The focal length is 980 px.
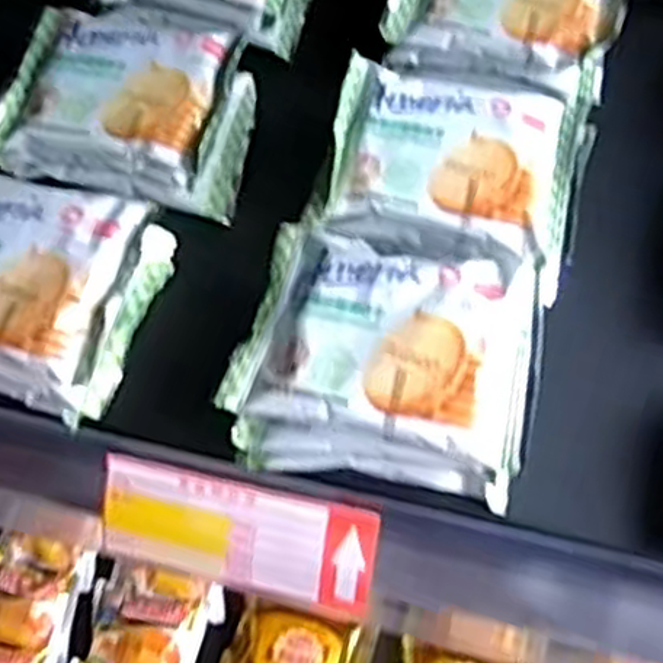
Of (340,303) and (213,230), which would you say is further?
(213,230)

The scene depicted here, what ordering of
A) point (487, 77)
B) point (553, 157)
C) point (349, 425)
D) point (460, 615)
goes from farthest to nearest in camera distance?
point (460, 615), point (487, 77), point (553, 157), point (349, 425)

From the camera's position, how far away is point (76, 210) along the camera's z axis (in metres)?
0.330

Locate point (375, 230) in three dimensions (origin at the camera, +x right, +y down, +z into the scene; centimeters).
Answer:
(1.6, -3.6, 34.8)

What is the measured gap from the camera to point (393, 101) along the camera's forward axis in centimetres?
34.9

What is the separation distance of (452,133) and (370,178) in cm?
3.5

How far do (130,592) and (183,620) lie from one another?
5.3 cm

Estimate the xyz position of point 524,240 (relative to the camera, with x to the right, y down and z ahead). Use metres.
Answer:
(0.065, -0.031, 0.327)

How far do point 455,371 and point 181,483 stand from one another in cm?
10.1

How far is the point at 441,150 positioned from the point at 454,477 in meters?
0.110

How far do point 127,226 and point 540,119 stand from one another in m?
0.151

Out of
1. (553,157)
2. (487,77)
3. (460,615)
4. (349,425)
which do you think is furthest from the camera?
(460,615)

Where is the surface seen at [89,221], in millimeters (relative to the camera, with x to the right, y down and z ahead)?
(-81, -37, 328)

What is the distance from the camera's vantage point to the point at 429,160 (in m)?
0.336

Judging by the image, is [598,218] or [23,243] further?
[598,218]

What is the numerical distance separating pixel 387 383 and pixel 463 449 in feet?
0.096

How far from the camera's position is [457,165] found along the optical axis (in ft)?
1.099

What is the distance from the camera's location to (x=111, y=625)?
2.797 feet

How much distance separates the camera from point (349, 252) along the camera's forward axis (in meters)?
0.321

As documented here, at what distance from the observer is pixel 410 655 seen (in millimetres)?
832

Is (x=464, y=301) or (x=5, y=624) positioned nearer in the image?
(x=464, y=301)

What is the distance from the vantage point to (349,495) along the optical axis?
329mm

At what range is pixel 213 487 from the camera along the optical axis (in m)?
0.333
